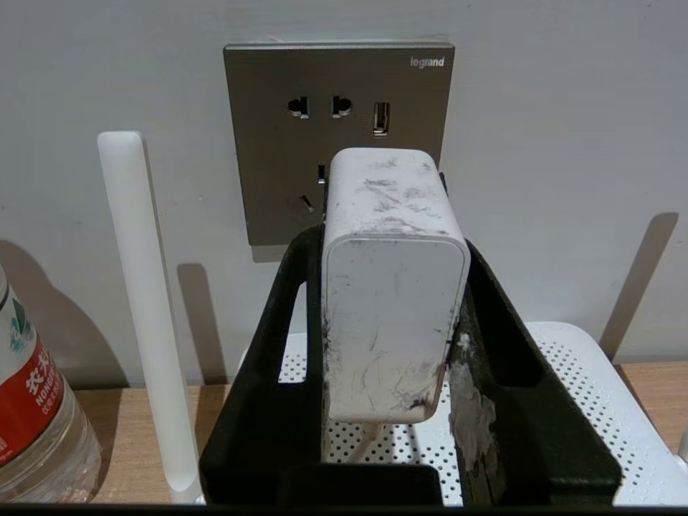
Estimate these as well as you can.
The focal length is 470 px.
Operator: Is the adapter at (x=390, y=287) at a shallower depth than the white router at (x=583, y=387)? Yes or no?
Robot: yes
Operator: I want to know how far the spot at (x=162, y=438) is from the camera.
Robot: about 18.2 centimeters
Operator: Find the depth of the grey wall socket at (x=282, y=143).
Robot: about 18.8 centimeters
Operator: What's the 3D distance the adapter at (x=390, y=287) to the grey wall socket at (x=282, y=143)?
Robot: about 12.0 centimeters
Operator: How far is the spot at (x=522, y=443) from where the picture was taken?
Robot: about 6.5 centimeters
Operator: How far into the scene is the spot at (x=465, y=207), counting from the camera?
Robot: about 22.3 centimeters
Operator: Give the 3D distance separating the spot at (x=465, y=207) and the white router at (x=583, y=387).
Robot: about 11.1 centimeters
